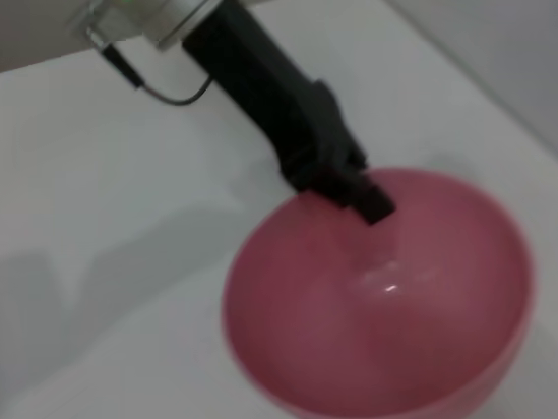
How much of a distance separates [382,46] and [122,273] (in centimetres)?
37.2

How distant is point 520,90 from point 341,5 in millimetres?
255

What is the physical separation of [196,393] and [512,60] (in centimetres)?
39.8

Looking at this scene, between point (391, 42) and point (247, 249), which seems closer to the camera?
point (247, 249)

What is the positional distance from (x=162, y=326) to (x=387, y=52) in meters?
0.385

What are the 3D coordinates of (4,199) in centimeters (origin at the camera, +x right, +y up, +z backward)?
(-23.6, 0.8, -54.2)

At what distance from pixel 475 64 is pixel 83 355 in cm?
44.6

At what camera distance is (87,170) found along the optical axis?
56.0cm

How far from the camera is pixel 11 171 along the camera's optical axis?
0.567 metres

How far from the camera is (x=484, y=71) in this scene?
23.64 inches

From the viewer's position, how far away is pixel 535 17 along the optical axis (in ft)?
1.678

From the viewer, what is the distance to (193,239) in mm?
494

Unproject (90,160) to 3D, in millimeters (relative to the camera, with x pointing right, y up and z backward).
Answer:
(-171, 45, -568)

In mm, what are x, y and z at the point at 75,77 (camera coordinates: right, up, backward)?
(-212, 137, -657)

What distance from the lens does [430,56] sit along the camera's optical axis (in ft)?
2.117

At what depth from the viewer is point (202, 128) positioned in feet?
1.922

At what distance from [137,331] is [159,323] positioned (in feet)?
0.050

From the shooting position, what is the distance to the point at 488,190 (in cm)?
50.9

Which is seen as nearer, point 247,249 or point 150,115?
point 247,249

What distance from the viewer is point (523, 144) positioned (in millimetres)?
546
